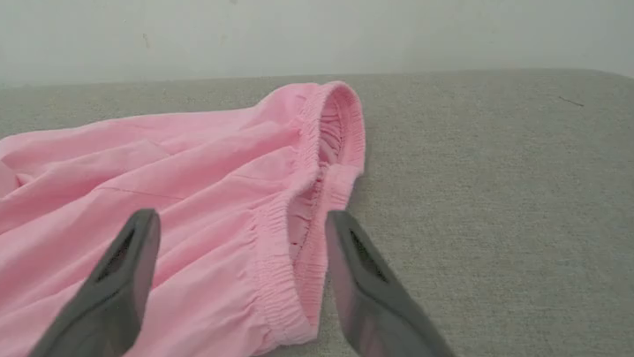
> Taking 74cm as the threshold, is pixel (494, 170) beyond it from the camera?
No.
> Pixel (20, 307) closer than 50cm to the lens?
Yes.
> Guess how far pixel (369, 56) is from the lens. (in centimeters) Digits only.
59.1
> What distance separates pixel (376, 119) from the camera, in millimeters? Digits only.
387
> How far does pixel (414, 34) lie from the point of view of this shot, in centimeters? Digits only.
57.3
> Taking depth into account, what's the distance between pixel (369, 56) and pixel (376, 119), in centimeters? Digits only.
23.3
